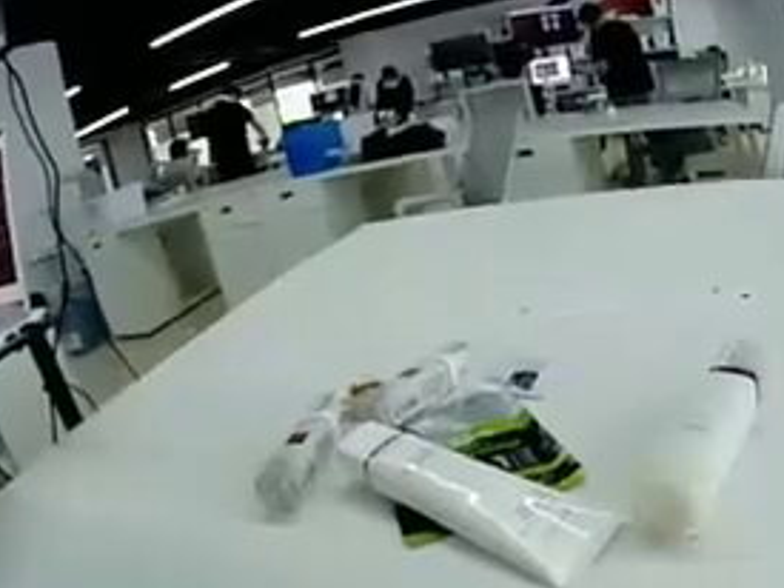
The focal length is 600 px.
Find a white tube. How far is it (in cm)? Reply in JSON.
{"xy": [500, 512], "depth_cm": 32.5}
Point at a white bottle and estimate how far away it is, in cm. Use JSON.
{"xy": [685, 469], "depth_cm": 29.0}
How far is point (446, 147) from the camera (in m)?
2.599
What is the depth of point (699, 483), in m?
0.286
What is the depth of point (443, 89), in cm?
530.5
